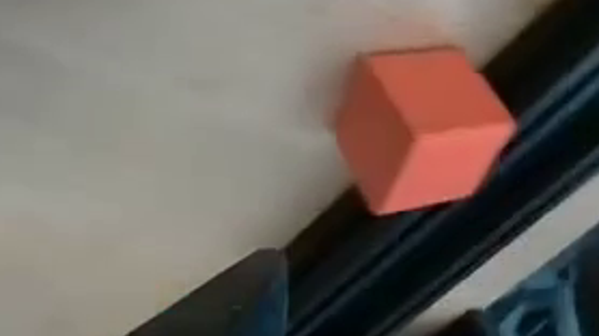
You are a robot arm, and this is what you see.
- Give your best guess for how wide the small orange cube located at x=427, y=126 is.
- My estimate is 45 mm.
